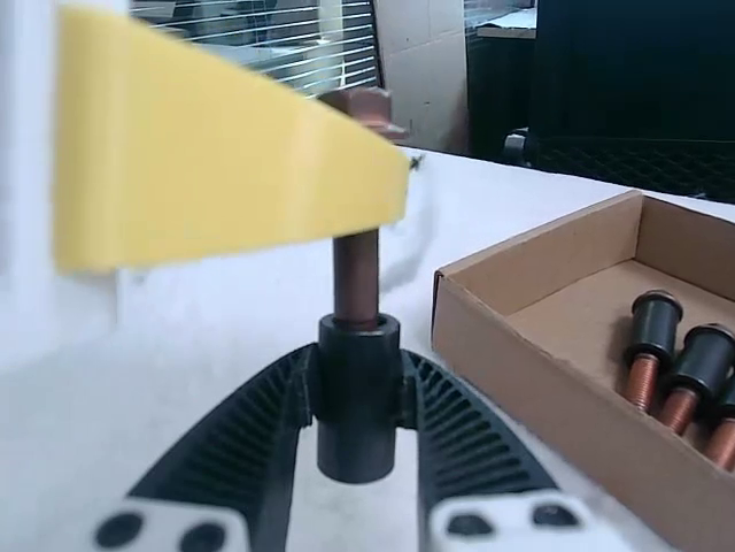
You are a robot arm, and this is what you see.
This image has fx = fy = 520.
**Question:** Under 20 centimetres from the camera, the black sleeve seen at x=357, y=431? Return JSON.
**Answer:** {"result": true}

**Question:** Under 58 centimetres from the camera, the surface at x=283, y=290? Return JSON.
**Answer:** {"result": true}

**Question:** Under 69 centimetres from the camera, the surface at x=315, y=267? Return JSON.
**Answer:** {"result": true}

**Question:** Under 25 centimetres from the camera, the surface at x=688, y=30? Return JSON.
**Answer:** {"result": false}

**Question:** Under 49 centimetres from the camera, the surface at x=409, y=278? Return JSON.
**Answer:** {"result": true}

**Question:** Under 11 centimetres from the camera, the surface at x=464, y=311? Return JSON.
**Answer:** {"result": false}

